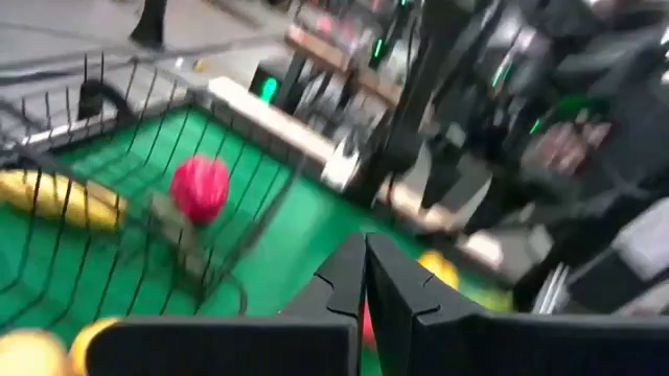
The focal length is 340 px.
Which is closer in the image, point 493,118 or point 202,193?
point 493,118

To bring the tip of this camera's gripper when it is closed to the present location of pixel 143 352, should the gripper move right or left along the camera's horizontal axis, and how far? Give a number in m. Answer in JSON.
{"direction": "left", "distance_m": 0.030}

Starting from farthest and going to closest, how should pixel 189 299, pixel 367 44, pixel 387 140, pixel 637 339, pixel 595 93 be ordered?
1. pixel 367 44
2. pixel 387 140
3. pixel 189 299
4. pixel 595 93
5. pixel 637 339

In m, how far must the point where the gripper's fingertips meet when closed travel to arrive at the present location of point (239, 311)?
0.308

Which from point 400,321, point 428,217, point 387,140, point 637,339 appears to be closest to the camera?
point 637,339

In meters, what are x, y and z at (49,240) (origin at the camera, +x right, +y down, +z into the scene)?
(-0.284, 0.049, 0.332)

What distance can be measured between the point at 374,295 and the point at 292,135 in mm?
658

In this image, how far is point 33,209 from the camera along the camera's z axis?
1.054ft

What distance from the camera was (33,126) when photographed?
1.350ft

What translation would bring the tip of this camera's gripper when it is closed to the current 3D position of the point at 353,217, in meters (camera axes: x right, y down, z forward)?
(0.021, 0.030, 0.507)

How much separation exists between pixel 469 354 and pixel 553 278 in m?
0.676

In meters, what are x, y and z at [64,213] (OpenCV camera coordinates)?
(-0.253, 0.021, 0.311)

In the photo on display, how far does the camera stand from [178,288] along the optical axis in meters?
0.356

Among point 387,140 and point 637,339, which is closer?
point 637,339

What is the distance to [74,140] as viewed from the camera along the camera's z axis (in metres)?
0.433

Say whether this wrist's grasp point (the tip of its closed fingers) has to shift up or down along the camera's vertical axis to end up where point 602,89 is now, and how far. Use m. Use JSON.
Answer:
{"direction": "up", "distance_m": 0.110}

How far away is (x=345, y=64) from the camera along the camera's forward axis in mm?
1563

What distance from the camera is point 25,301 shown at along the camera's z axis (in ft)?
0.940

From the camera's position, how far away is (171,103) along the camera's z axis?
1.964 ft

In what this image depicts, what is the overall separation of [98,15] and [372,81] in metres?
2.498

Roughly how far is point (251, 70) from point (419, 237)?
2.997 metres

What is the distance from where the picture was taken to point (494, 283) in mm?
656

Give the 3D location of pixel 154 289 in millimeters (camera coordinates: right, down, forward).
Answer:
(-186, 101, 343)

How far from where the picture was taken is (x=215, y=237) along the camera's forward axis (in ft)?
1.422

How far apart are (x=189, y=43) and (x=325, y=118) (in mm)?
1515

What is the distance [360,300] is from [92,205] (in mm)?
379

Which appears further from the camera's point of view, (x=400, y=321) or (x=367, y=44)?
(x=367, y=44)
